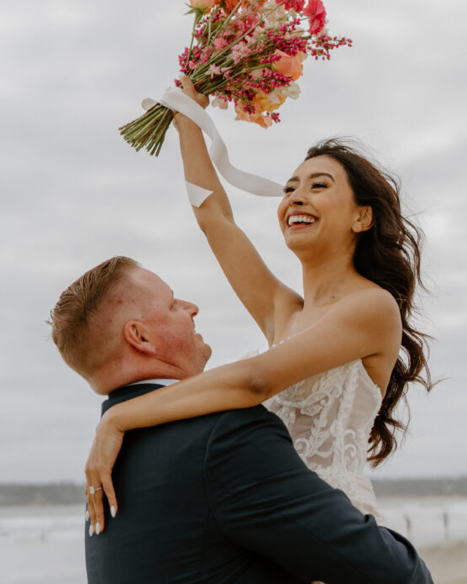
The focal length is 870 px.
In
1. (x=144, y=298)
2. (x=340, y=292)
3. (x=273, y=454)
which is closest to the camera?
(x=273, y=454)

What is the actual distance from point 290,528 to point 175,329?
2.54ft

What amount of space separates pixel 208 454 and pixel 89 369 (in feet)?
1.94

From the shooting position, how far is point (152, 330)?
2678mm

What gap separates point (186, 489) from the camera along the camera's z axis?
7.51 feet

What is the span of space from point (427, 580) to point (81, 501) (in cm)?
4815

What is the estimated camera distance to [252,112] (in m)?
3.70

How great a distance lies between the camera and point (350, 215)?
3.43 metres

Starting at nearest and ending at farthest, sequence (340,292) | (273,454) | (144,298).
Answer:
(273,454)
(144,298)
(340,292)

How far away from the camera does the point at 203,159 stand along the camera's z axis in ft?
12.5

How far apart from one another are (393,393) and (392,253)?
1.92 ft

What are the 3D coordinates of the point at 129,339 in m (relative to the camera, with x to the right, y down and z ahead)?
(-0.31, 0.14, 2.64)

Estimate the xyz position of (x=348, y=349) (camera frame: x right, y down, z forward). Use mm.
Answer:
(381, 190, 2862)

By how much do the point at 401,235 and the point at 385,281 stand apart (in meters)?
0.20

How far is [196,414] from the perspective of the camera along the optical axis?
2.38 m

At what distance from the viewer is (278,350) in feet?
8.69

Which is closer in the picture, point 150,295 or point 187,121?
point 150,295

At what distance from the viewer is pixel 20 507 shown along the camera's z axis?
4297cm

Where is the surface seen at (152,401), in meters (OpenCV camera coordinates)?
(-0.23, 0.31, 2.48)

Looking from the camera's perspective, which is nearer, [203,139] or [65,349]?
[65,349]

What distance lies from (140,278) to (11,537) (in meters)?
25.8

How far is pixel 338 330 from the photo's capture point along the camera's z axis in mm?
2847

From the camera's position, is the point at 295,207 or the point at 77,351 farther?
the point at 295,207
